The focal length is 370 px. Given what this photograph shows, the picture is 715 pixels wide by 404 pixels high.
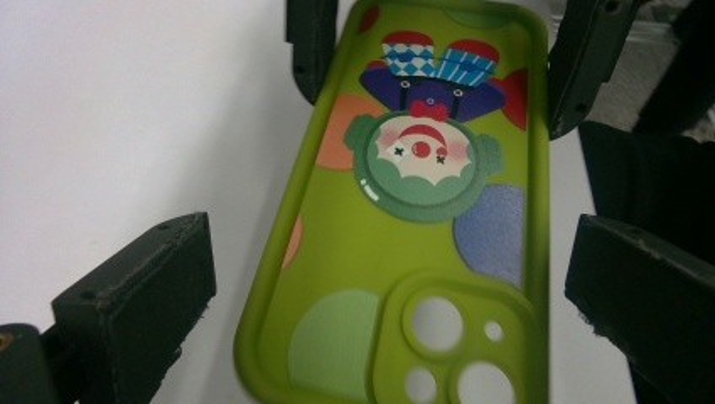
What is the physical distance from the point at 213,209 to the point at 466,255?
0.481 feet

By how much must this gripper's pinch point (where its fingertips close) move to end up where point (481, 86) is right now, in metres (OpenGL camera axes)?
(0.030, 0.045, -0.004)

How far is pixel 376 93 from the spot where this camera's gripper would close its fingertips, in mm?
45

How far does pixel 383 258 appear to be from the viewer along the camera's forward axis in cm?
8.4

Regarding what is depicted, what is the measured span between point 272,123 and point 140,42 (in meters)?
0.118

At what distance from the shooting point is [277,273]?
0.092 m

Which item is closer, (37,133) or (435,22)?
(435,22)

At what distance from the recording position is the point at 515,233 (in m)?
0.094

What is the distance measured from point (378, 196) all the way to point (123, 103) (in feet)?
0.681

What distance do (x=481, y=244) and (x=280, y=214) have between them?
0.054m

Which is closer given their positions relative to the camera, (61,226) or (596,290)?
(596,290)

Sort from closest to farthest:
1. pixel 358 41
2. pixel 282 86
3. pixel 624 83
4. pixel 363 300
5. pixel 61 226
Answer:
pixel 363 300 < pixel 358 41 < pixel 61 226 < pixel 282 86 < pixel 624 83

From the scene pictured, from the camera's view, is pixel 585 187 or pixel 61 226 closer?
pixel 61 226

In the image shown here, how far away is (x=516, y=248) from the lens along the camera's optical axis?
8.5 cm

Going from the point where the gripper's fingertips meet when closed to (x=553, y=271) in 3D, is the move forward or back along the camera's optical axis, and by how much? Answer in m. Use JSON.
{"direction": "forward", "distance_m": 0.070}

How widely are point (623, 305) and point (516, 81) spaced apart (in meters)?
0.068

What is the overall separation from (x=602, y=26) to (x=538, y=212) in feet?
0.154

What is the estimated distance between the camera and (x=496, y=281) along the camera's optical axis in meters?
0.081

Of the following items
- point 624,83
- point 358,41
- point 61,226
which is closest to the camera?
point 358,41

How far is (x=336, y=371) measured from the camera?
0.073 metres

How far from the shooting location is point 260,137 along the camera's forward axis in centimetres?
21.5

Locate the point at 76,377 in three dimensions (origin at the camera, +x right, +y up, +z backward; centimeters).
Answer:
(-4.8, -3.0, -6.2)

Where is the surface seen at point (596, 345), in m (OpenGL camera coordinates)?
(0.110, -0.066, -0.168)

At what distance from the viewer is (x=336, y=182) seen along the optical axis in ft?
0.338

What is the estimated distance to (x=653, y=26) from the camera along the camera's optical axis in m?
1.081

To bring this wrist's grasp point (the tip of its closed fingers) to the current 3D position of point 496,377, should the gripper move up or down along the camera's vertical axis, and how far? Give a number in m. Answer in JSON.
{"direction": "down", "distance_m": 0.027}

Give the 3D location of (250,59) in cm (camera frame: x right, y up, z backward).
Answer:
(-7.2, 9.5, -24.3)
